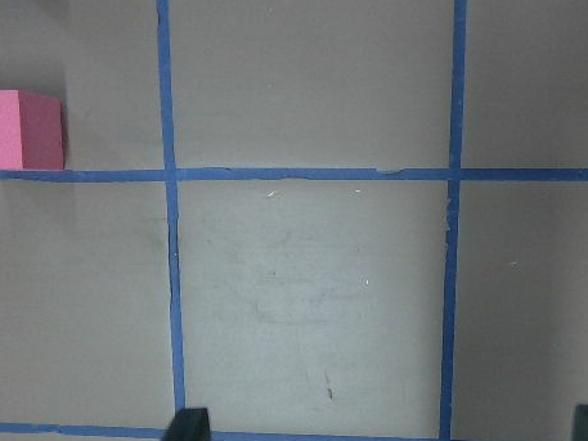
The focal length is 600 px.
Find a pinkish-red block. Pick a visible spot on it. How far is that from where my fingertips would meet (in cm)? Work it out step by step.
Where the fingertips would meet: at (390, 416), depth ≈ 15.9 cm
Pinkish-red block: at (0, 130), depth ≈ 46.0 cm
Ahead = object depth - fingertip depth = 46.0 - 15.9 = 30.1 cm
Right of the fingertips ≈ -27.8 cm
Down from the fingertips ≈ -14.6 cm
Straight-line distance = √(ahead² + right² + down²) = √(30.1² + (-27.8)² + (-14.6)²) = 43.5 cm
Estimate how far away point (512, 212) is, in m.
0.499
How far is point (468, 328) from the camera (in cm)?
51.8
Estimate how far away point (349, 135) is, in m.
0.498
